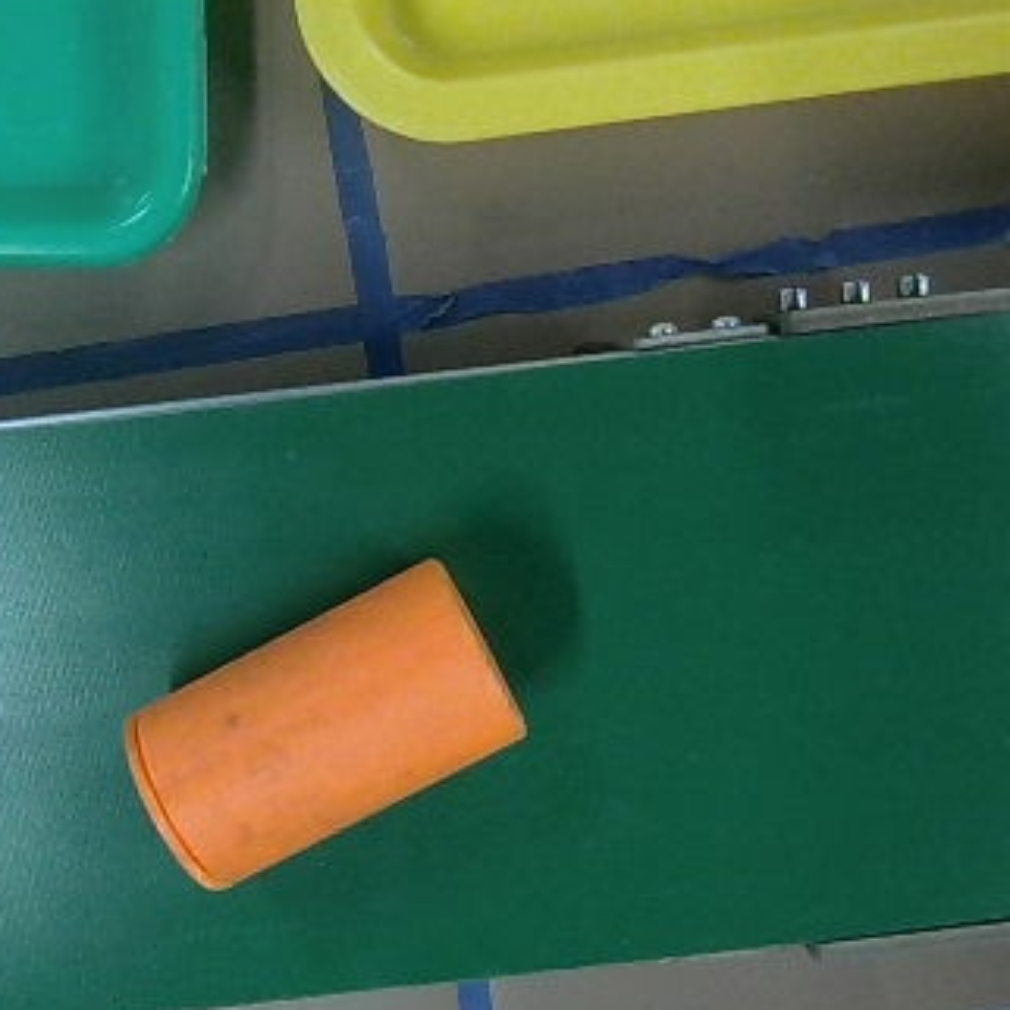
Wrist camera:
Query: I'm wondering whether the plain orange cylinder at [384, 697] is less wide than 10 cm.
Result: Yes
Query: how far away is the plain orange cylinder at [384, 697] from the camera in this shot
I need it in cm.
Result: About 32.4 cm
